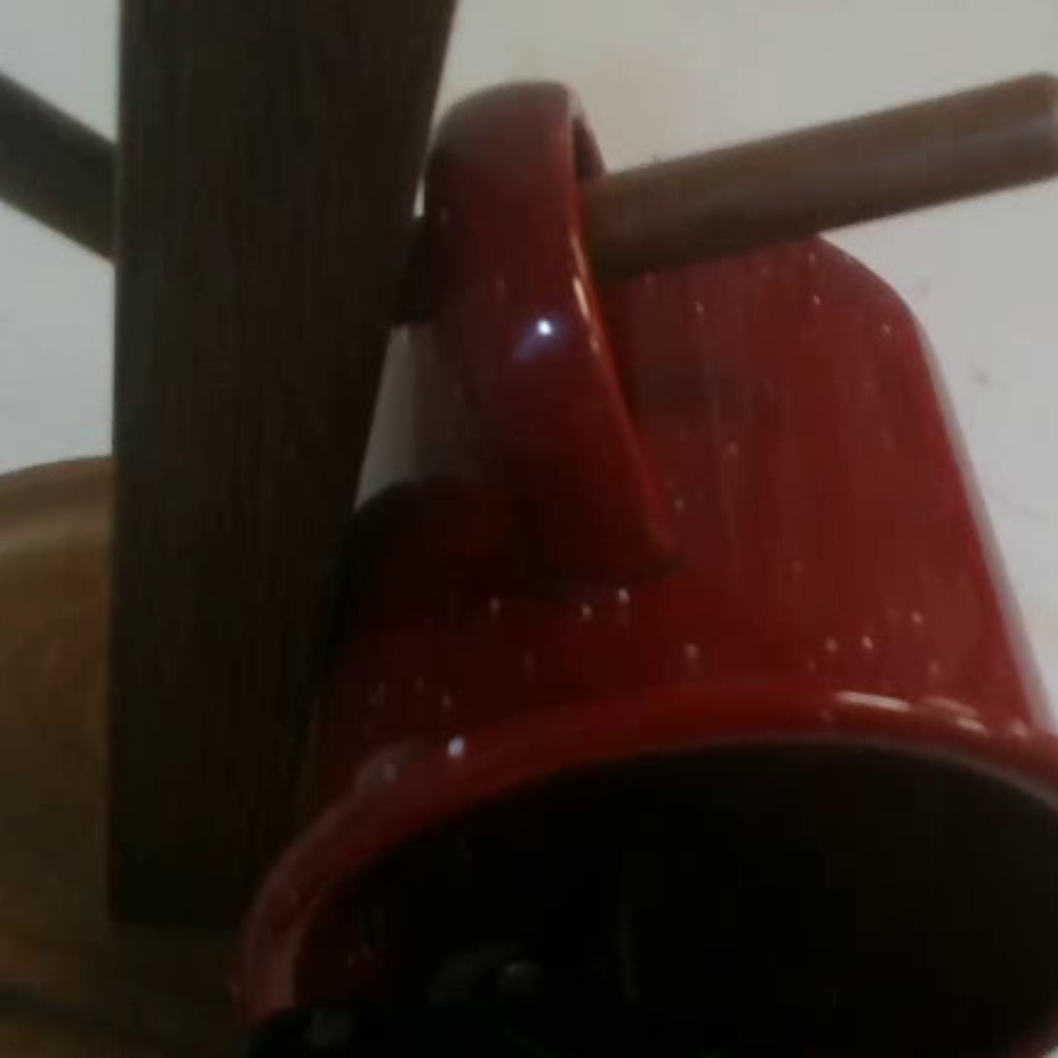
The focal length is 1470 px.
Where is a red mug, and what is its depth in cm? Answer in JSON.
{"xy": [686, 725], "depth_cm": 12.8}
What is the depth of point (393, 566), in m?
0.15
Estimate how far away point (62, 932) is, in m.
0.21
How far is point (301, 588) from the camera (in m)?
0.15
